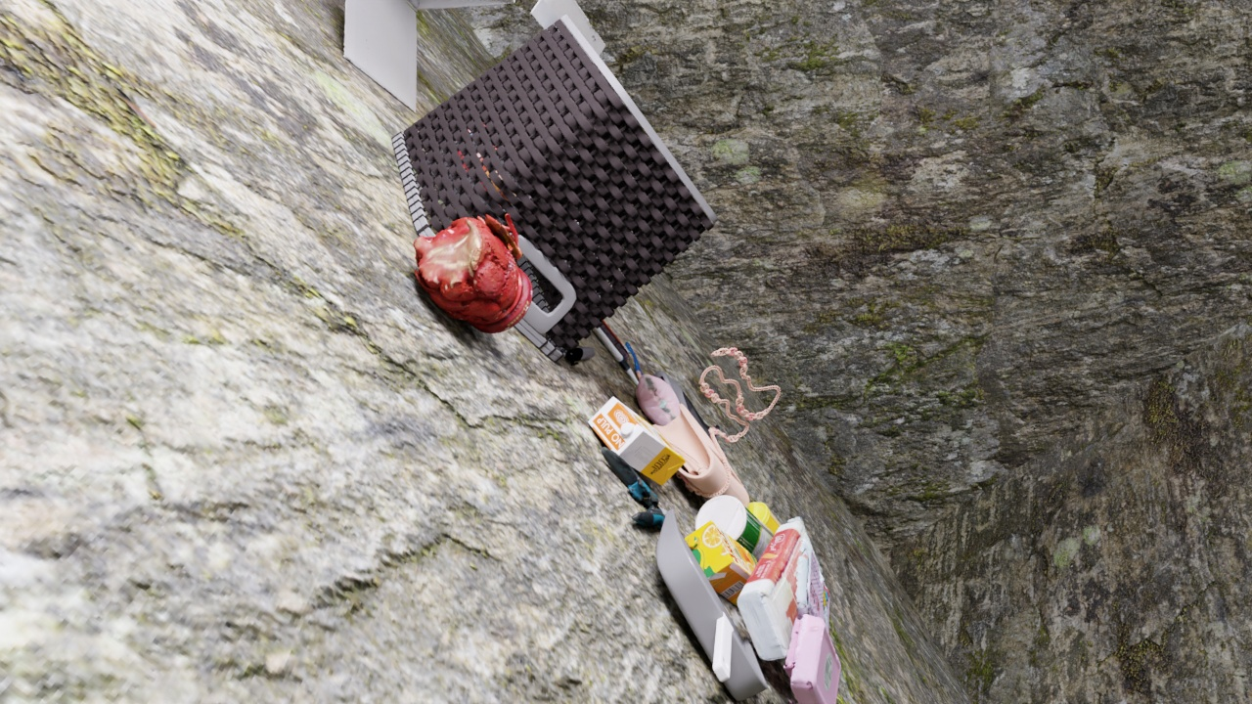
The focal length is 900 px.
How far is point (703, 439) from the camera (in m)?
1.127
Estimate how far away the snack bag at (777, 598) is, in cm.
101.2
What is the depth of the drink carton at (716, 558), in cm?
101.7
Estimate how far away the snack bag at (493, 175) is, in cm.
124.3
